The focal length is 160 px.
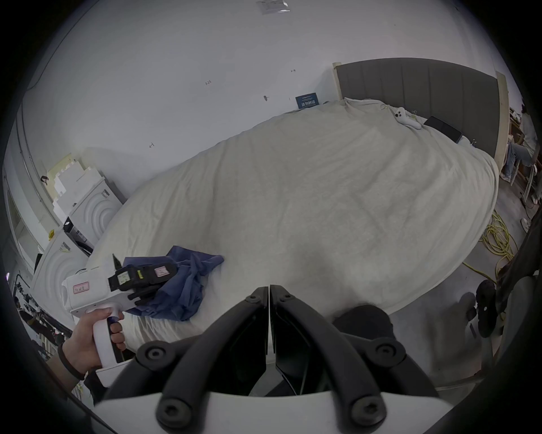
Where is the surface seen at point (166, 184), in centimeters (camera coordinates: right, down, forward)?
(-57.4, -18.1, 74.8)

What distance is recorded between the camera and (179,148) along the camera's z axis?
1.08 meters

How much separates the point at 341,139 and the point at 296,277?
0.46m

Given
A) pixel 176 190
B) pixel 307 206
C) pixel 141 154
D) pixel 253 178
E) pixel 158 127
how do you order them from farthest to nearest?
pixel 141 154 → pixel 158 127 → pixel 176 190 → pixel 253 178 → pixel 307 206

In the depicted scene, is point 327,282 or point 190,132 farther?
point 190,132

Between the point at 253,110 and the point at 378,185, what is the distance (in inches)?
43.74

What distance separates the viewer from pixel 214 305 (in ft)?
0.71

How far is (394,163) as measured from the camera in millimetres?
298

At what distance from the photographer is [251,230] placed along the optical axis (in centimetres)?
30.1

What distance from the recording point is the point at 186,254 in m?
0.29

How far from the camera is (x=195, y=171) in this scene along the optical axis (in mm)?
677

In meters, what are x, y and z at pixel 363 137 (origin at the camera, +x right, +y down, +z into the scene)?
(0.294, -0.254, 0.417)

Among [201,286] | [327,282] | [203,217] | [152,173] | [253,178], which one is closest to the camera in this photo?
[327,282]

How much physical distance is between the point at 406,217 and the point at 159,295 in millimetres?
411

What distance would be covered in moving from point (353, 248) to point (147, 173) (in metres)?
1.59

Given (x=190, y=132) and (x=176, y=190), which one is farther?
(x=190, y=132)

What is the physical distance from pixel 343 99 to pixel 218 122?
0.98 meters

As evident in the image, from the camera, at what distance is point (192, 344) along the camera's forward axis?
0.05 metres

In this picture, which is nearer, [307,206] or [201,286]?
[201,286]

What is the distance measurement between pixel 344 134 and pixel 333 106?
52.6 cm

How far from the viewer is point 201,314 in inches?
8.50

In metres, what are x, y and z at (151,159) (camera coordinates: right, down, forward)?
(-1.026, -0.496, 1.068)

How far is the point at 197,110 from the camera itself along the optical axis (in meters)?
0.94
